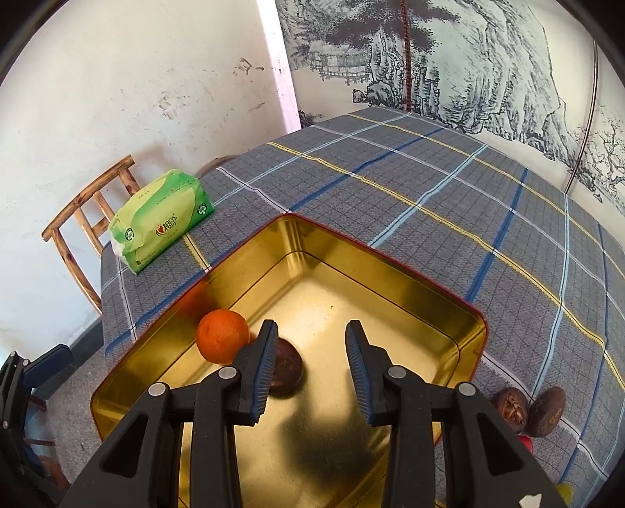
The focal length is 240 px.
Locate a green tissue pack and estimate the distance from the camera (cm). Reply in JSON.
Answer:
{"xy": [160, 221], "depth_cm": 23.4}

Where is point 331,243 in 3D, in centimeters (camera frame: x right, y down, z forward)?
(1.5, -1.7, 18.2)

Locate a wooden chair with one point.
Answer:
(86, 219)

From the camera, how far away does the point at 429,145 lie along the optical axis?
1.156 ft

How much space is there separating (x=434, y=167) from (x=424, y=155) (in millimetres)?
40

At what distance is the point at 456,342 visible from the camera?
145 mm

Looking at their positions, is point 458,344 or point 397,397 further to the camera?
point 458,344

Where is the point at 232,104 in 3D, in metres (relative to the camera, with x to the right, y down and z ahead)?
(-0.300, -0.619, 0.738)

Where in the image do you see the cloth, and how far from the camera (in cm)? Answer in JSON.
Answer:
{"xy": [449, 187], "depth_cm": 27.0}

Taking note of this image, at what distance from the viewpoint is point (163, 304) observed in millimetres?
211

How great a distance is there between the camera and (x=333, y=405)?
0.14 m

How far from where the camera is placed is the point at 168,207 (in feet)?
0.78

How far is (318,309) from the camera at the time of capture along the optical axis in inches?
7.42

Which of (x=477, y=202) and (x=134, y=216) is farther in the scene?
(x=477, y=202)

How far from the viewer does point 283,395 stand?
0.490ft

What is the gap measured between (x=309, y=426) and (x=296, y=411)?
0.01m

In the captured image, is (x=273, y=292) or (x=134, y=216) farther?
(x=134, y=216)

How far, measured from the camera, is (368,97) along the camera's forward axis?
0.59 meters

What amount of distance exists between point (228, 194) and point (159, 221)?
11.2 centimetres

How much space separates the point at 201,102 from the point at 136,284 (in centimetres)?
77.1

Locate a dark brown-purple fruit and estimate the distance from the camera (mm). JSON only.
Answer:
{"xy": [288, 367], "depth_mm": 141}
